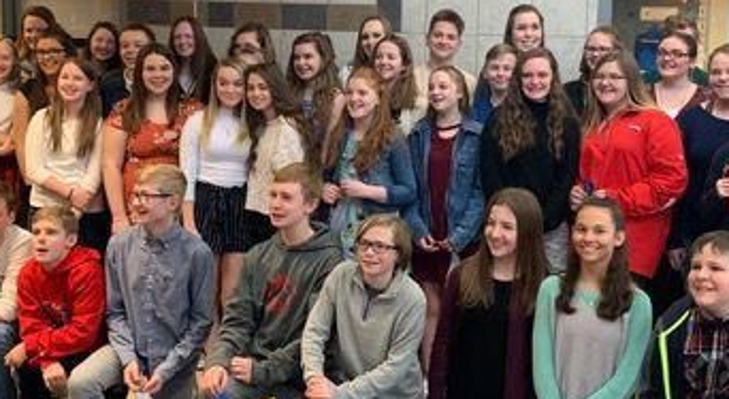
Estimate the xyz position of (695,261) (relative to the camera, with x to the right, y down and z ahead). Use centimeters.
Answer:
(91, 17, 295)

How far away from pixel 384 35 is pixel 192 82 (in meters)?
0.84

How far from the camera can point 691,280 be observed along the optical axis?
2.95m

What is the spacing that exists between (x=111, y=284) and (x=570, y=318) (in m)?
1.53

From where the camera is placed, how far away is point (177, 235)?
3653 mm

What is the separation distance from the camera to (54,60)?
16.2ft

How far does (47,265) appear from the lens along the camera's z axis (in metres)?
3.64

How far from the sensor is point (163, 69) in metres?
4.36

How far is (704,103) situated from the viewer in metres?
3.96

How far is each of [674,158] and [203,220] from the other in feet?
5.86

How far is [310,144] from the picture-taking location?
13.7 ft

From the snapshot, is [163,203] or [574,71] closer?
[163,203]

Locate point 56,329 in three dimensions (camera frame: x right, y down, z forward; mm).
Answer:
(-1018, 431, 3614)

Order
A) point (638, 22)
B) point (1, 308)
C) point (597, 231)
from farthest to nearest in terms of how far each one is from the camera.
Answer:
point (638, 22) > point (1, 308) > point (597, 231)

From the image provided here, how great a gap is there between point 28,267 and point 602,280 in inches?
74.9

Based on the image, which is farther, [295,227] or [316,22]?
[316,22]

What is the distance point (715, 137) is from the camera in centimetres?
383

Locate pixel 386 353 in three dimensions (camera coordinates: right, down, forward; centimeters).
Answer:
(7, 47, 334)

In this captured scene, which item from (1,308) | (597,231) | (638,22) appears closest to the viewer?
(597,231)

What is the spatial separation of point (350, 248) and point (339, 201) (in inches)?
7.5

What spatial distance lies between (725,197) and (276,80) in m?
1.72

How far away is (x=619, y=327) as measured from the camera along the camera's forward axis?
313cm
